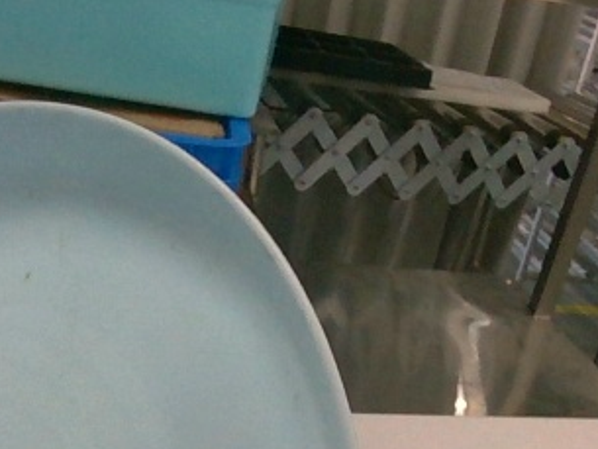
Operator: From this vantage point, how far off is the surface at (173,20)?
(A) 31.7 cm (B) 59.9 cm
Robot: B
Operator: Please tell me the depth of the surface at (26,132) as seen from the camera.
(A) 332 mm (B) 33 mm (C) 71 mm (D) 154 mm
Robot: D
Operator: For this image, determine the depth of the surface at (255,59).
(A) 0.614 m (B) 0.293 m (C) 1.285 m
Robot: A
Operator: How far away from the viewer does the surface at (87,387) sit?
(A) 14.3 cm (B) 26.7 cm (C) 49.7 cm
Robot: A
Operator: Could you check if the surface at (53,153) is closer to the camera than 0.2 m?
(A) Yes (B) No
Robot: A
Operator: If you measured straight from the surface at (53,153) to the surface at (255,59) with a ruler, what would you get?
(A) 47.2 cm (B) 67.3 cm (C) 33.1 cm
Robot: A
